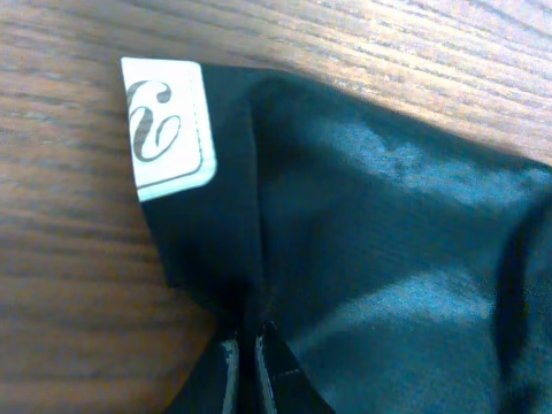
Question: In this photo, does the spot at [360, 288] lie less than 6.1 cm from the point the shot was taken from? Answer in JSON.
Answer: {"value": false}

Question: What's the z-distance of the spot at [212, 70] from the camera? [centimetres] Answer in JSON.
Answer: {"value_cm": 10.2}

Question: Of the two, the spot at [484, 367] and the spot at [299, 342], which one is farther back? Answer in JSON.
Answer: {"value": "spot at [484, 367]"}

Question: How far is the spot at [75, 136] from where the picture was taken? [centimetres] Answer in JSON.
Answer: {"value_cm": 9.1}

Question: In this photo, does the spot at [262, 137] lie less than 20 cm from the point the shot was taken from? Answer in JSON.
Answer: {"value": true}

